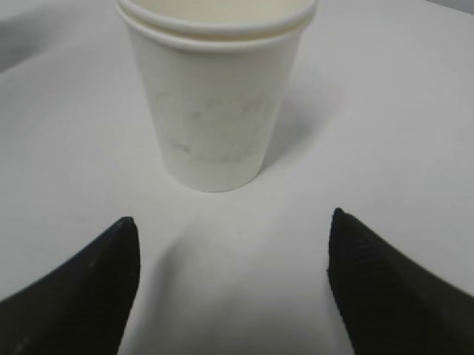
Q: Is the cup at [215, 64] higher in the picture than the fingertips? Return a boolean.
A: True.
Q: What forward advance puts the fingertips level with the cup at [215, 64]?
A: 0.021 m.
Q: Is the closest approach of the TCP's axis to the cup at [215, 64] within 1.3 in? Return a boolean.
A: False
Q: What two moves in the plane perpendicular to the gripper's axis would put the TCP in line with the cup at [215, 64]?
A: Left by 0.006 m and up by 0.054 m.
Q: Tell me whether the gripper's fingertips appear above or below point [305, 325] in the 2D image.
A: Above.
